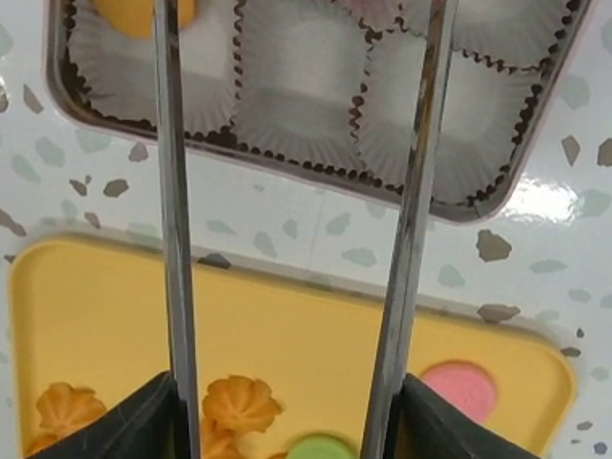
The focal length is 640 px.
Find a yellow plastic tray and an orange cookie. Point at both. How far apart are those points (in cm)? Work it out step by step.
Yellow plastic tray: at (88, 299), depth ≈ 34.9 cm
Orange cookie: at (241, 404), depth ≈ 36.4 cm
Difference across the image ≈ 10.2 cm
Depth difference = 36.4 - 34.9 = 1.5 cm
Total distance = √(difference across the image² + depth difference²) = √(10.2² + 1.5²) = 10.3 cm
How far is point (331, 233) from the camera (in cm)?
31.5
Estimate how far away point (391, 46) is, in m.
0.235
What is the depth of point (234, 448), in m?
0.383
